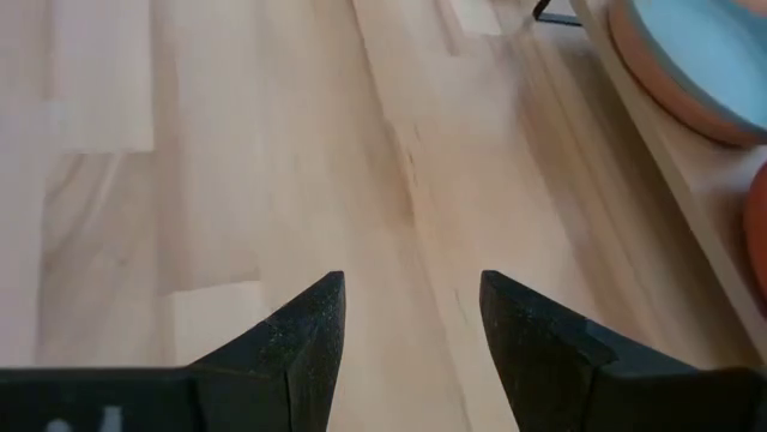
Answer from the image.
In the plane perpendicular to the gripper's axis, the tool must move to align with the blue plate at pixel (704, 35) by 260 mm to the right and 85 mm up.
The photo places the blue plate at a depth of 324 mm.
